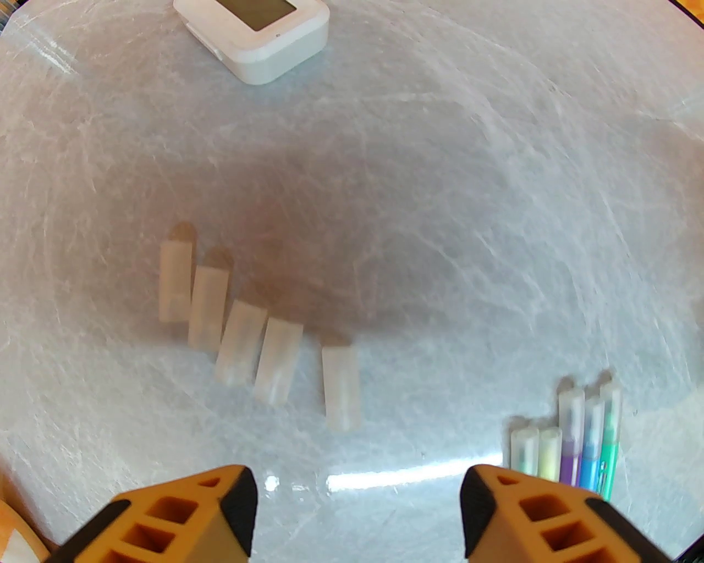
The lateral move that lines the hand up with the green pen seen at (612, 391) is 0.161 m right.
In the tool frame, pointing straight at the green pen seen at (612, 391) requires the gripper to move down.
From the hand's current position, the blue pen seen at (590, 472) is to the right.
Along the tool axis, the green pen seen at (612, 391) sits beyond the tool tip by 0.056 m.
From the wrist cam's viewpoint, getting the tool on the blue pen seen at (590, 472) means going down.
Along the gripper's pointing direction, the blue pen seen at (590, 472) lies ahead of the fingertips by 0.028 m.
